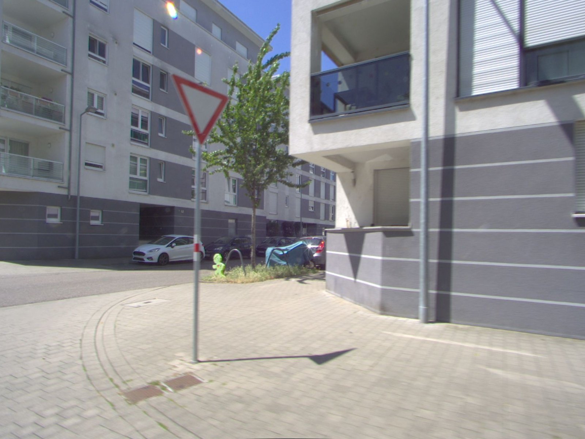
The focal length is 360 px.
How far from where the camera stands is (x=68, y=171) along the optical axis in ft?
59.2

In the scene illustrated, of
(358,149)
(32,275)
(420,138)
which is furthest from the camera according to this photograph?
(32,275)

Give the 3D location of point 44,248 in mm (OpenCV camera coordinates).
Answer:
(-11880, 1318, 16989)

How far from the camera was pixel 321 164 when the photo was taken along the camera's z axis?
28.1 feet

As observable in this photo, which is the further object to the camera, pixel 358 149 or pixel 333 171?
pixel 333 171

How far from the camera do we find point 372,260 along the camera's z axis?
22.7ft

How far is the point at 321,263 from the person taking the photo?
624 inches

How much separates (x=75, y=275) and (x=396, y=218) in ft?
34.8

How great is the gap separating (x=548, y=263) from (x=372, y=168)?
474 centimetres

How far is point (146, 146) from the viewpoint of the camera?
874 inches

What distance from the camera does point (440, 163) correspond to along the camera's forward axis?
6101mm

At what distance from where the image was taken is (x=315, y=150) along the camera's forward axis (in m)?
7.32

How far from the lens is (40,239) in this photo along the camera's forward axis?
16.9 m

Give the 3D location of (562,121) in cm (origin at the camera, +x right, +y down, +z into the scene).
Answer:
(395, -137, 532)

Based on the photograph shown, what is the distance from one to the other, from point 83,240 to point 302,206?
94.0ft

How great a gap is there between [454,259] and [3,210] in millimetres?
19234

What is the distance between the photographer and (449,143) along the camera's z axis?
6061 millimetres

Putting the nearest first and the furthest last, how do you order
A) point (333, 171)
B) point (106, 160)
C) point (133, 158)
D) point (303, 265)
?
point (333, 171) < point (303, 265) < point (106, 160) < point (133, 158)

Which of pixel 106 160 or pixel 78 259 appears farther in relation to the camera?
pixel 106 160

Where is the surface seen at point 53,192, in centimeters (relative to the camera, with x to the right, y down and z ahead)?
(-1166, -128, 1738)

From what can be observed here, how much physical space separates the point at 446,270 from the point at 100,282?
9559 millimetres

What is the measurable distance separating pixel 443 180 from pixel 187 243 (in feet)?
50.9

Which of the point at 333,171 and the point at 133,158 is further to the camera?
the point at 133,158
